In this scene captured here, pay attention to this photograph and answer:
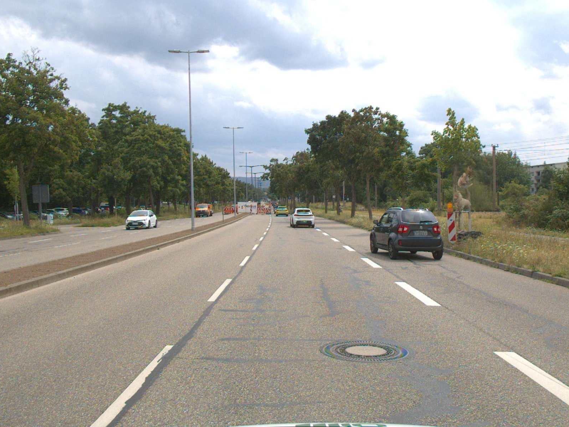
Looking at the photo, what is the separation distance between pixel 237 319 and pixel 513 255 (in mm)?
10341

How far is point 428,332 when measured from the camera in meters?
7.42

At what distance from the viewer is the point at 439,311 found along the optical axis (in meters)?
8.93

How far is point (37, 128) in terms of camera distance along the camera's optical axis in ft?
126

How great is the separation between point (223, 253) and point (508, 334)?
44.1ft

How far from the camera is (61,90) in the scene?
42736 millimetres

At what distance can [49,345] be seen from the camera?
6.60 metres

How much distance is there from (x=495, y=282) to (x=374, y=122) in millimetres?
36551

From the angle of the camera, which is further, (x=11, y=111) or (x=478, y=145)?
(x=11, y=111)

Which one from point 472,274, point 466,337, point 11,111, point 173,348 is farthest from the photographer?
point 11,111

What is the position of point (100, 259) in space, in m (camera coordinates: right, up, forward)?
(-5.02, -1.21, 15.91)

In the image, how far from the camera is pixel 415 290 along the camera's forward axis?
1117 cm

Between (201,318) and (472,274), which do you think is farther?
(472,274)

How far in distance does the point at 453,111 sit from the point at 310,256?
10.4 metres

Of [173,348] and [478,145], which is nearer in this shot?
[173,348]

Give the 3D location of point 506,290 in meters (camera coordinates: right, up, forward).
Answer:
(4.42, -1.46, 11.25)

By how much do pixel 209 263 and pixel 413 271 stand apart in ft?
18.7

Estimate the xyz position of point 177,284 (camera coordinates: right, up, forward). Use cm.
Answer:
(-218, -139, 1188)

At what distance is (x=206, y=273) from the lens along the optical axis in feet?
45.2

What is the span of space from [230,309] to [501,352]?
13.9ft

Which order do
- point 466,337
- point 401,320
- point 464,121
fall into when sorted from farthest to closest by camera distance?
point 464,121 > point 401,320 > point 466,337

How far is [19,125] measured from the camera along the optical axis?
3829cm

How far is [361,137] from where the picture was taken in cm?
4506
